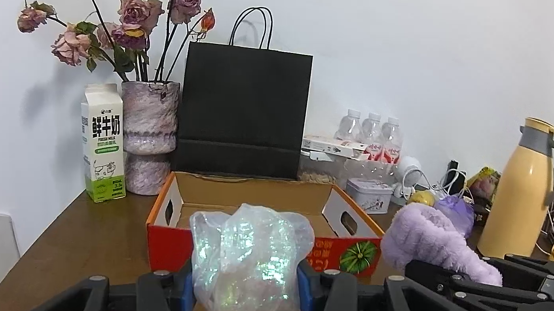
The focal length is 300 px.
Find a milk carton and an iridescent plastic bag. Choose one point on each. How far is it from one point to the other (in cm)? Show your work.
Milk carton: pixel (103, 119), depth ≈ 49.7 cm
Iridescent plastic bag: pixel (248, 255), depth ≈ 11.5 cm
Gap in the image plane ≈ 31.2 cm
Depth gap = 49.7 − 11.5 = 38.2 cm
Distance = √(gap in the image plane² + depth gap²) = √(31.2² + 38.2²) = 49.3 cm
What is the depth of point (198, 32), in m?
0.412
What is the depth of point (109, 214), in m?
0.501
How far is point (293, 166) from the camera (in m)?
0.612
